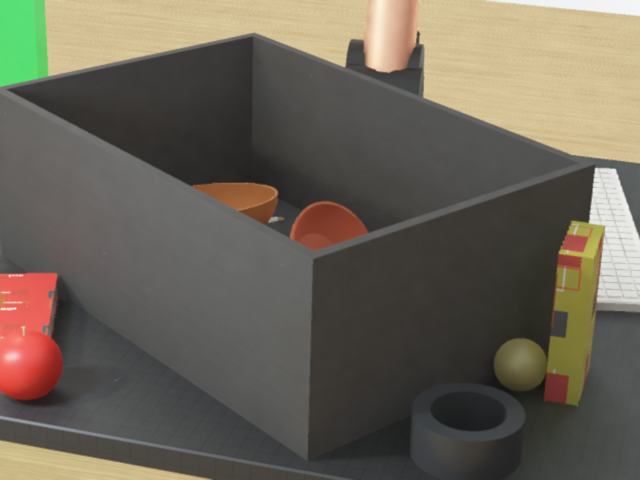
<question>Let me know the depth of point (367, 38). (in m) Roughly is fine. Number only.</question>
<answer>2.0</answer>
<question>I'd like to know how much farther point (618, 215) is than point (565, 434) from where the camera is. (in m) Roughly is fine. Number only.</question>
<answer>0.5</answer>
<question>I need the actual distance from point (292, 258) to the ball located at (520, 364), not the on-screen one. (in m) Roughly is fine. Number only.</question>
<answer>0.3</answer>
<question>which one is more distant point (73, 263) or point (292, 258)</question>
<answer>point (73, 263)</answer>
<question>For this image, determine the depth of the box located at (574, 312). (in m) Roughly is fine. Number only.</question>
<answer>1.6</answer>
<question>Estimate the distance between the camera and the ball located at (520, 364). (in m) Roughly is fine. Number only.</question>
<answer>1.6</answer>
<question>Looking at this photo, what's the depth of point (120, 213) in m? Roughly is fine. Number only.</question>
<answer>1.6</answer>
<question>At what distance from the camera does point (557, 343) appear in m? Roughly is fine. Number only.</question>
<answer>1.6</answer>
